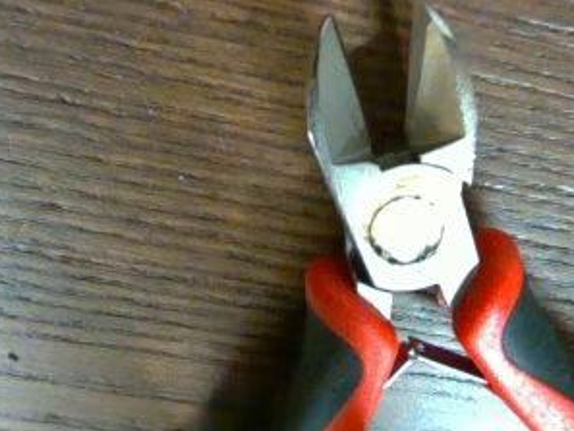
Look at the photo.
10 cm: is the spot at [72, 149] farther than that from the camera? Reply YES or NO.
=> NO
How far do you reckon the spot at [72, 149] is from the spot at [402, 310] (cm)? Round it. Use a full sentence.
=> A straight line from the spot at [72, 149] to the spot at [402, 310] would be 5 cm long.
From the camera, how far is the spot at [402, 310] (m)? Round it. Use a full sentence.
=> Measured from the camera, the spot at [402, 310] is 0.08 m away.
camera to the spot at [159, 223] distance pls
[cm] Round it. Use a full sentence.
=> Looking through the camera, the spot at [159, 223] is about 8 cm away.
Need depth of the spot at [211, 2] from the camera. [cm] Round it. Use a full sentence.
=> From where the picture was taken, the spot at [211, 2] is about 7 cm away.
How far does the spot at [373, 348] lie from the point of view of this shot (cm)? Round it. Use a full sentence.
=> Along the camera's viewing axis, the spot at [373, 348] is 7 cm out.
